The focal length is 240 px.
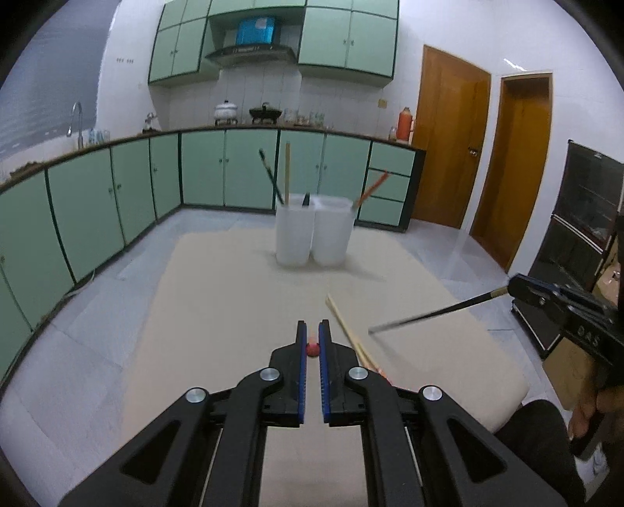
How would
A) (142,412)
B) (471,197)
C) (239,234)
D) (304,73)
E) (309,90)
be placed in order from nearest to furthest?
(142,412)
(239,234)
(304,73)
(309,90)
(471,197)

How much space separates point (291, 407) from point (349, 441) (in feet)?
0.649

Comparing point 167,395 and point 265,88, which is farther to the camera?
point 265,88

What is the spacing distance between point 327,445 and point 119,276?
1.498m

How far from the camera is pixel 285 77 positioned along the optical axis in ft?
6.023

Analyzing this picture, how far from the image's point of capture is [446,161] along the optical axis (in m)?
2.136

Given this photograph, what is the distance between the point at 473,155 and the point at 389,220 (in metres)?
1.415

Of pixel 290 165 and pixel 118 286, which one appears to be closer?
pixel 118 286

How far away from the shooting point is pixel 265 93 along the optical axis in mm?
1936

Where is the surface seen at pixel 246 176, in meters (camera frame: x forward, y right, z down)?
(1.908, -0.562, -0.763)

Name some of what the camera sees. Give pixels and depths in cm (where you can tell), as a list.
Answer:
- beige table (218, 296): 37.1 cm
- grey tiled floor (78, 304)
- red-ended wooden chopstick (313, 349)

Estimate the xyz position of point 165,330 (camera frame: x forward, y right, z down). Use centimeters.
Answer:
(29.1, -21.2, 9.4)

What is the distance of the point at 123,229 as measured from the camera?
4.125ft

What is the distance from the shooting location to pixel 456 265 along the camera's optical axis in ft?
5.578

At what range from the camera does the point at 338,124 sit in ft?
6.831

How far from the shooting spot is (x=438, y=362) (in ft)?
0.977

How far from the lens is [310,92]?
6.298ft

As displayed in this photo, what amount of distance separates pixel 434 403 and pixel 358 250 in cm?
51.5
